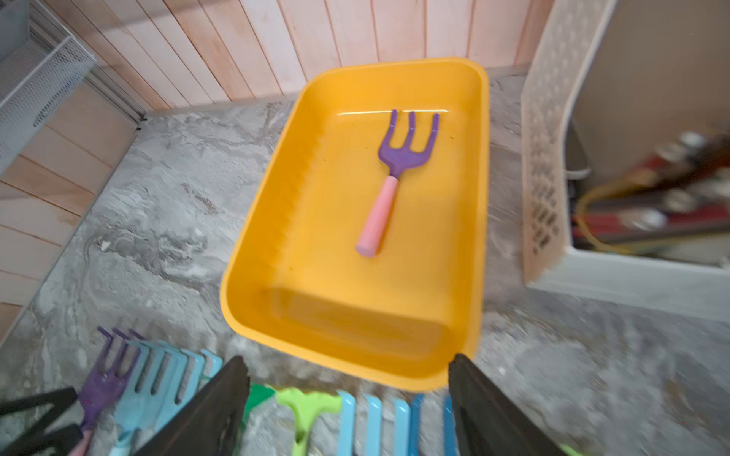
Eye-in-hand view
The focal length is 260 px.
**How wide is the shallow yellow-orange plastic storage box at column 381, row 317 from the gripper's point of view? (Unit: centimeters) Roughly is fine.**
About 25 centimeters, judging by the image.

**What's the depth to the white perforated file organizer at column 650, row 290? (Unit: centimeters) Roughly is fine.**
Looks like 20 centimeters.

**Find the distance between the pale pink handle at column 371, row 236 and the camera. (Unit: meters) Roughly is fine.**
0.30 meters.

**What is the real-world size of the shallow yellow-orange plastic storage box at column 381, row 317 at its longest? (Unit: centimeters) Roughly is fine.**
Estimated 35 centimeters.

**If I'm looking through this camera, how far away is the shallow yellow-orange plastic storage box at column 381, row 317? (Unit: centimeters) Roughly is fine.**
About 28 centimeters from the camera.

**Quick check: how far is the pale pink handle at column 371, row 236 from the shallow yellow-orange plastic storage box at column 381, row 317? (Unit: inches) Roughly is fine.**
Close to 3 inches.

